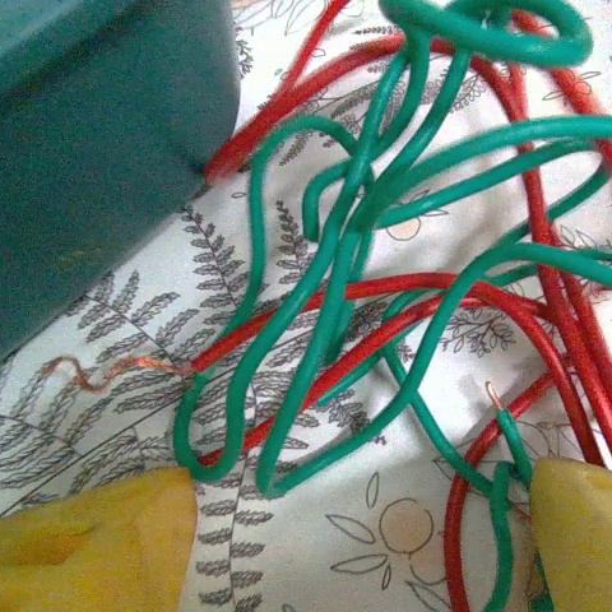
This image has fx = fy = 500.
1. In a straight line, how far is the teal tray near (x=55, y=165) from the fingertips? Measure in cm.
7.5 cm.
